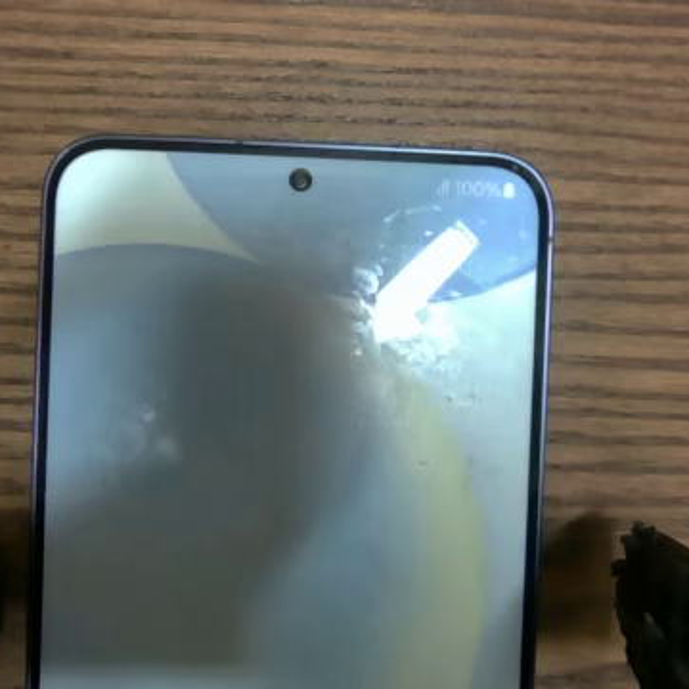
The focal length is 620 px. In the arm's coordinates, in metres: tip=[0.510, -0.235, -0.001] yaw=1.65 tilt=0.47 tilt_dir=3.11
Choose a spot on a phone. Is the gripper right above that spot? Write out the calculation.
Phone: at (295, 286)
Spot straight below the gripper: (284, 565)
Gap right in the picture ~ 0.001 m
Gap up in the picture ~ 0.043 m
Picture right, in the arm's axes = (cos(yaw), sin(yaw)) = (cos(1.65), sin(1.65)) = (-0.079, 0.997)
Picture up, in the arm's axes = (-sin(yaw), cos(yaw)) = (-0.997, -0.079)
Move = gap right * picture right + gap up * picture up = 0.001 * (-0.079, 0.997) + 0.043 * (-0.997, -0.079) = (-0.043, -0.002) m
Goal = tip + move = (0.510, -0.235) + (-0.043, -0.002) = (0.467, -0.237) m
Length of the move = sqrt((-0.043)**2 + (-0.002)**2) = 0.043 m
Lined up (within 0.02 m)? 0.043 >= 0.02, so no
